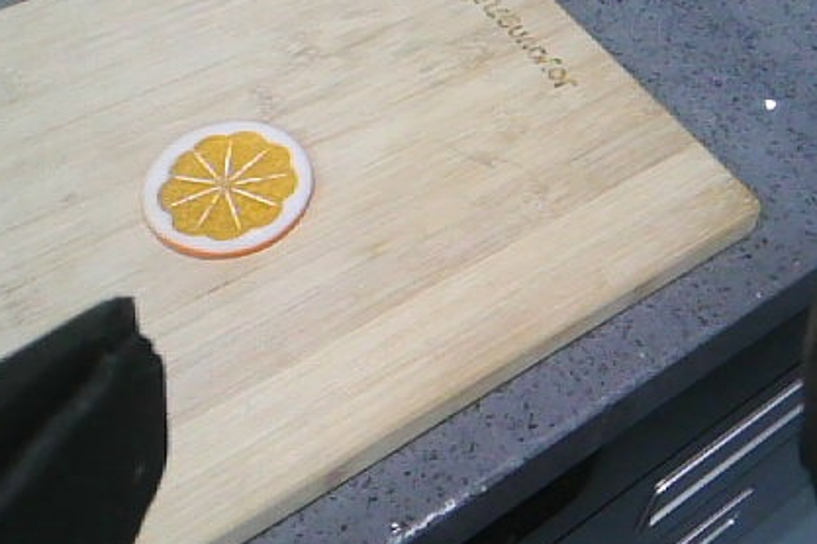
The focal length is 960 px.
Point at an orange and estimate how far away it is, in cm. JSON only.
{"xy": [226, 190], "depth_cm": 33.4}
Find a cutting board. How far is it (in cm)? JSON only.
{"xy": [510, 190], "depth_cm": 34.5}
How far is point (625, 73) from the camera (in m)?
0.381
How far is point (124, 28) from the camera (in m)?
0.386
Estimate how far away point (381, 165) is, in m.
0.350
